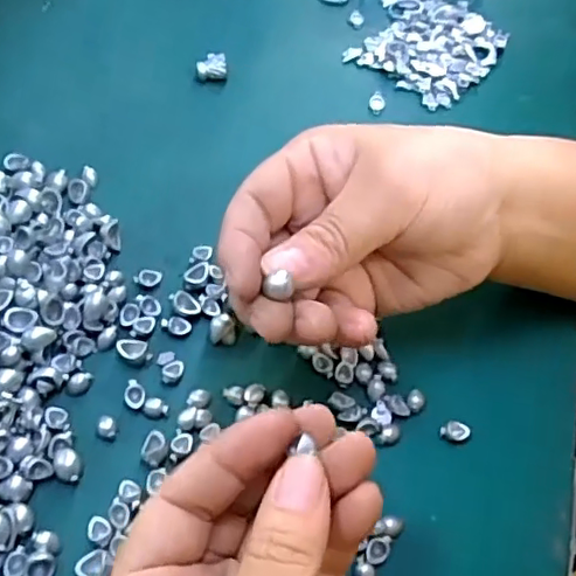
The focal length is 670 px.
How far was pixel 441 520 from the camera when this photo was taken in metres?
0.250

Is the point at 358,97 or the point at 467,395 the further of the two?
the point at 358,97

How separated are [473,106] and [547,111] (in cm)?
4.4

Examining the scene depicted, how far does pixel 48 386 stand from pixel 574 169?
0.217 metres

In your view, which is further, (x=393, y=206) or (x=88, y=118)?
(x=88, y=118)

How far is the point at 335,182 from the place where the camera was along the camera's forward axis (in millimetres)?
241

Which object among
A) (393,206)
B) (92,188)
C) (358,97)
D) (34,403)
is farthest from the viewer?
(358,97)

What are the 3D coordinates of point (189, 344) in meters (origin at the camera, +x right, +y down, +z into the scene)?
(-0.040, 0.023, 0.276)

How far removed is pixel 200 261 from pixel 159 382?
5.8cm

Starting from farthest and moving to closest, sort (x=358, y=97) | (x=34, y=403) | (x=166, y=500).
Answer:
(x=358, y=97) → (x=34, y=403) → (x=166, y=500)

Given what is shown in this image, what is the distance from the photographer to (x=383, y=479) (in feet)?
0.835

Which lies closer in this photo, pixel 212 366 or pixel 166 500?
pixel 166 500

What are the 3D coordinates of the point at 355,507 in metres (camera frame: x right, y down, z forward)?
(0.019, 0.061, 0.187)

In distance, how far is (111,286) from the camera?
11.08 inches

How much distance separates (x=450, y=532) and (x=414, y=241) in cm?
10.8

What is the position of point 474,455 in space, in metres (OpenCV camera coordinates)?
(0.074, 0.066, 0.267)

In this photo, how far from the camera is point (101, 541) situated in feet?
0.741

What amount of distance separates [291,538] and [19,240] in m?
0.176

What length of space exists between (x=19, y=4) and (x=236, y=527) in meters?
0.320

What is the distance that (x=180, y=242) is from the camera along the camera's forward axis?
30.1cm

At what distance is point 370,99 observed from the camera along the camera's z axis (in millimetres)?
365

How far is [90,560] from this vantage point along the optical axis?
0.223 m

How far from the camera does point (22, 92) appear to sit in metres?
0.339
